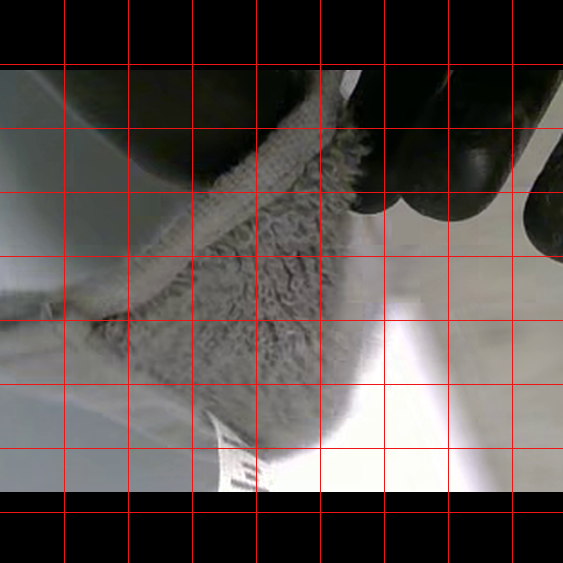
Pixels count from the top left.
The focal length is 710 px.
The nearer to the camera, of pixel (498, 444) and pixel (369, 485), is pixel (369, 485).
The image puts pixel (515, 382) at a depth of 24.0 inches.
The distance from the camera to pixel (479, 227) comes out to 24.7 inches.
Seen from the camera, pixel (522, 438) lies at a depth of 23.9 inches.
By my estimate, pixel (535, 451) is 23.6 inches from the camera.
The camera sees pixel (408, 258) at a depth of 26.2 inches.
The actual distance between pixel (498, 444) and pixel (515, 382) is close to 2.3 inches.
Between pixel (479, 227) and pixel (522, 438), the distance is 7.5 inches.
